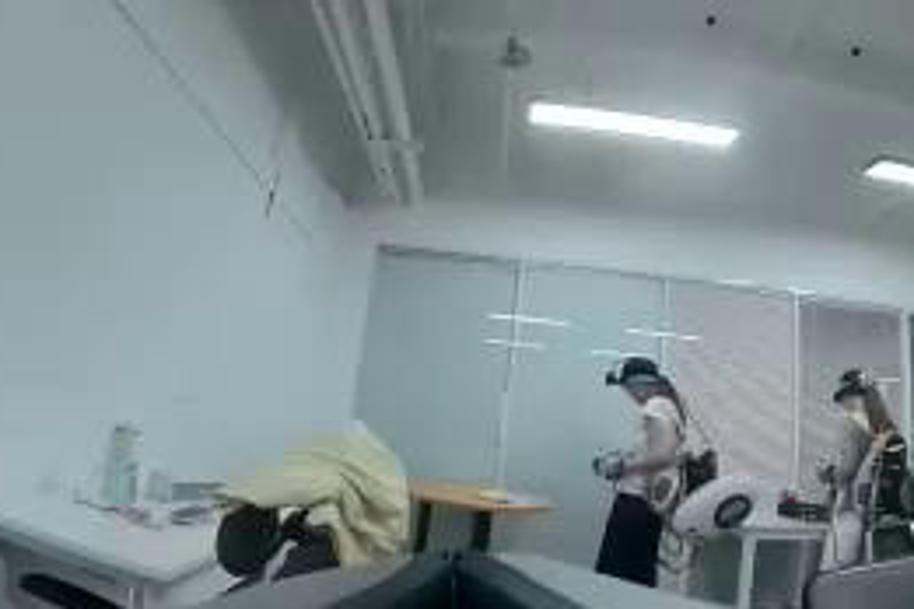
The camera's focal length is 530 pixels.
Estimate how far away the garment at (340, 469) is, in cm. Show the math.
True size ~ 14.8 cm
Edges: (311, 523), (363, 427)
Size in pixels = sqrt((363 - 311)**2 + (523 - 427)**2) = 109 px
Distance = focal length * true size / size in pixels = 530 * 14.8 / 109 = 72.0 cm
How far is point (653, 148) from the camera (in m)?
3.985
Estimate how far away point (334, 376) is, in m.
3.675
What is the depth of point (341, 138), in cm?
364.7
